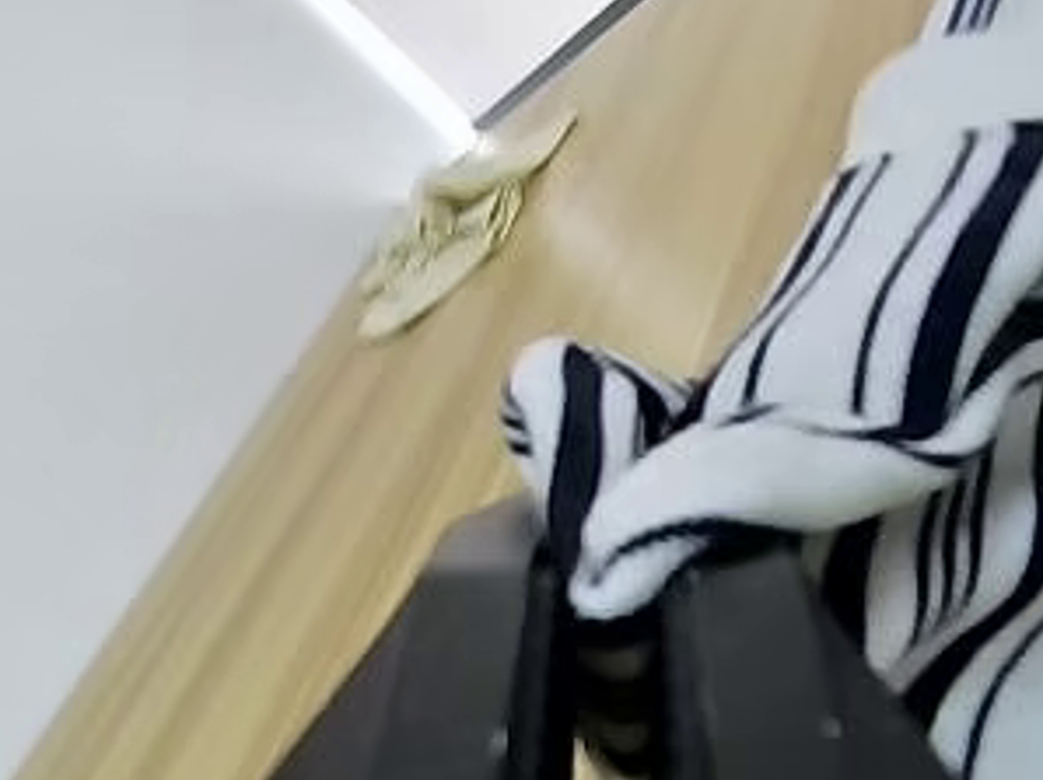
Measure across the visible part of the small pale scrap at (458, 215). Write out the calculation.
Real size ≈ 22.6 cm
Edge pixels: (362, 312), (555, 120)
Size in pixels = √((555 − 362)² + (312 − 120)²) = 272 px
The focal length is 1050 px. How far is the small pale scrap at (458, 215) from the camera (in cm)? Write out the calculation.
Depth = focal length × real size ÷ size in pixels = 1050 × 22.6 ÷ 272 = 87.2 cm
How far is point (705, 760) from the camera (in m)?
0.063
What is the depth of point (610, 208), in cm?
62.4
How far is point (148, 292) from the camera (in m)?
0.849
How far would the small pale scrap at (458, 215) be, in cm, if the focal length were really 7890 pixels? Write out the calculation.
Depth = focal length × real size ÷ size in pixels = 7890 × 22.6 ÷ 272 = 655.6 cm
